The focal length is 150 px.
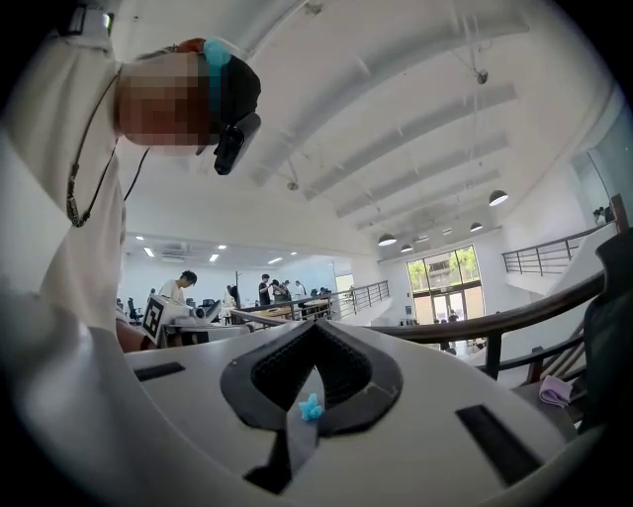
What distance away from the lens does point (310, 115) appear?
1851 millimetres

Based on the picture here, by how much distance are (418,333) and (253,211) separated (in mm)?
3593

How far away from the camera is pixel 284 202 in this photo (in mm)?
3778

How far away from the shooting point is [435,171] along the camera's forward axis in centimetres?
269.1

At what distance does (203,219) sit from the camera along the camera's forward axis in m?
2.612

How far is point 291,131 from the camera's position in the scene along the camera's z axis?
6.842 ft

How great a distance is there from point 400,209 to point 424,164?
1.634 metres

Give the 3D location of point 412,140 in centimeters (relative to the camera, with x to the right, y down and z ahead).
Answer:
(179.4, -204.8, 209.2)

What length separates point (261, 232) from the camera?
3346 millimetres

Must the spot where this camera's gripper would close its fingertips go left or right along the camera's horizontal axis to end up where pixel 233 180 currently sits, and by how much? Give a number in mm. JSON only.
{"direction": "left", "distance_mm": 1802}

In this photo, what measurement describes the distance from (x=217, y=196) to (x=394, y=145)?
3794 millimetres

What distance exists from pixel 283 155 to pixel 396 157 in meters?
2.282

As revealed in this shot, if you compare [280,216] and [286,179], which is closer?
[286,179]

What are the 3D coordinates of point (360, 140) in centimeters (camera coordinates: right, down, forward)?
(81.8, -202.9, 230.8)

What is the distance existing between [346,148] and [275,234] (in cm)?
243.9

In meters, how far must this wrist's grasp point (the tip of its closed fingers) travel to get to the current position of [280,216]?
3.787

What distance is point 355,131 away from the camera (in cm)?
213.4

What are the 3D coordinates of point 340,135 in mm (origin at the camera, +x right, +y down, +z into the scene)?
(436, -2026, 2213)

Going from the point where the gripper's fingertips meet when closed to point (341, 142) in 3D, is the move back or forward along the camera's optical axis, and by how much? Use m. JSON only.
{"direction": "forward", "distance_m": 2.246}

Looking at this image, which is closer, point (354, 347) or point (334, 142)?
point (354, 347)

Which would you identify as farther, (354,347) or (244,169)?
(244,169)

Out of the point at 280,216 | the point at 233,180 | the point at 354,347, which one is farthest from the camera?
the point at 280,216

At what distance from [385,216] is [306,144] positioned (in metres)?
3.275

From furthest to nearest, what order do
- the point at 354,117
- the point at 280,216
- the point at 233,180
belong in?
1. the point at 280,216
2. the point at 233,180
3. the point at 354,117

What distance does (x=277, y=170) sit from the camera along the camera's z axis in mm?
2866

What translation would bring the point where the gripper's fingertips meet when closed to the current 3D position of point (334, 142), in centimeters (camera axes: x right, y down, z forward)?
(35.1, -202.8, 224.4)

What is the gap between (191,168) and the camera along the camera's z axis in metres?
2.150
